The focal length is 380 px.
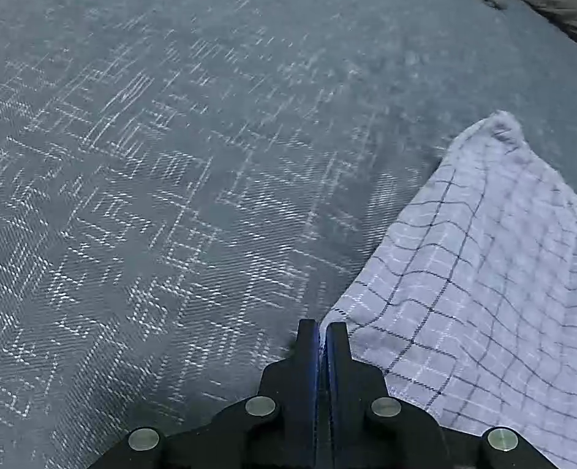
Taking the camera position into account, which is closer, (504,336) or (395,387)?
(395,387)

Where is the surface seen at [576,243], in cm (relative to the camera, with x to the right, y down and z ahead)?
(20.0, 0.7, 20.6)

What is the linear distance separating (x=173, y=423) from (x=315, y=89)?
0.584 ft

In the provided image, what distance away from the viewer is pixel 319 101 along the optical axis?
7.72 inches

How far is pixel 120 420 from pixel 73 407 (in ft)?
0.054

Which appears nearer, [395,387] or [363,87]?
[395,387]

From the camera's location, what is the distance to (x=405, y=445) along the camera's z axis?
62 mm

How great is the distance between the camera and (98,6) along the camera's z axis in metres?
0.189

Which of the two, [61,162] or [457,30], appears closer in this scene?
[61,162]

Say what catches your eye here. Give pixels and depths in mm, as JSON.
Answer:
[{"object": "bed", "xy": [105, 119], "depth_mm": 150}, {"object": "checked garment", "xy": [521, 303], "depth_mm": 167}]

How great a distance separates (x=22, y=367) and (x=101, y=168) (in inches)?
3.27

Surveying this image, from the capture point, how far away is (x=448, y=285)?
153mm

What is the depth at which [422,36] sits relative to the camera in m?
0.288

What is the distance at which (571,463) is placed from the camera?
128mm

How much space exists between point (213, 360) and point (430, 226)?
11.5 centimetres

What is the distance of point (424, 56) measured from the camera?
0.874 ft

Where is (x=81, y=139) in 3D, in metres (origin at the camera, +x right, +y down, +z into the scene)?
(-0.091, -0.040, 0.142)

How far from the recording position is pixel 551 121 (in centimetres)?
30.1
